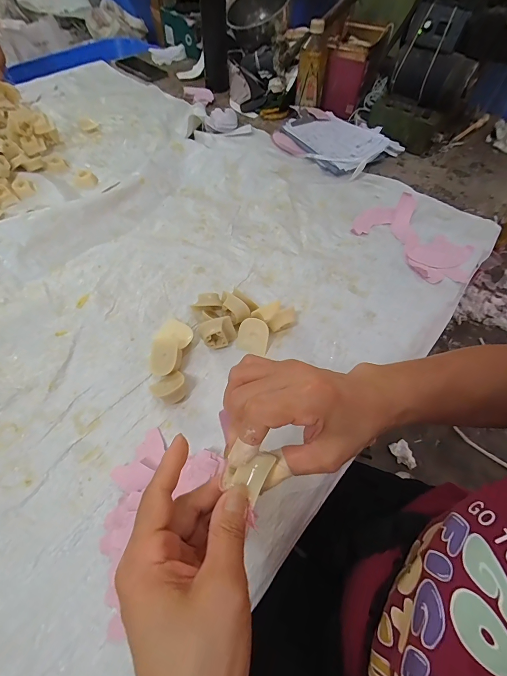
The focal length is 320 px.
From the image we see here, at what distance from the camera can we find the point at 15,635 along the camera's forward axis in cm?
28.2

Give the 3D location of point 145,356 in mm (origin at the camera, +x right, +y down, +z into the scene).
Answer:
(-145, 25, 431)

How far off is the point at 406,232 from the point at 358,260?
122mm

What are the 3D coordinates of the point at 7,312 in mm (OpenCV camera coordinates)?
(-351, -37, 457)

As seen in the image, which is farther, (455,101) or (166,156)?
(455,101)

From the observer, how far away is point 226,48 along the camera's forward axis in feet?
2.772

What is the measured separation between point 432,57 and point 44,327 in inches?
35.09

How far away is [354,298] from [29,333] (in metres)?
0.472

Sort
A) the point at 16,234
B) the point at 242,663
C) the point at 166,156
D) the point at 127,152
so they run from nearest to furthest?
the point at 242,663 → the point at 16,234 → the point at 166,156 → the point at 127,152

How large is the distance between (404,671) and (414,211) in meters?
0.646

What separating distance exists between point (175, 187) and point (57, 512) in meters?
0.575

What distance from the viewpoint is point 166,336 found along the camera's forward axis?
43.8cm

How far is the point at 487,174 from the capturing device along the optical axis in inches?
27.79

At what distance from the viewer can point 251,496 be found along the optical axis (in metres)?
0.209

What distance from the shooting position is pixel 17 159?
627mm

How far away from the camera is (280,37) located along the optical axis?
32.75 inches

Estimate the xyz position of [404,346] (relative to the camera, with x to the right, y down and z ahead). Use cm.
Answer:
(21.6, 1.3, 45.7)

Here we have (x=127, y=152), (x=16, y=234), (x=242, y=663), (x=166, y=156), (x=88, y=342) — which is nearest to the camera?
(x=242, y=663)

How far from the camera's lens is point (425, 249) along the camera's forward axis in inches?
22.23

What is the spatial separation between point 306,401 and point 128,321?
0.341 meters

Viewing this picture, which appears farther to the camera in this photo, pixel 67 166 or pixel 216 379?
pixel 67 166

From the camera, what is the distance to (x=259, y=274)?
20.69 inches

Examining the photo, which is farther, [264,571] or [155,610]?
[264,571]
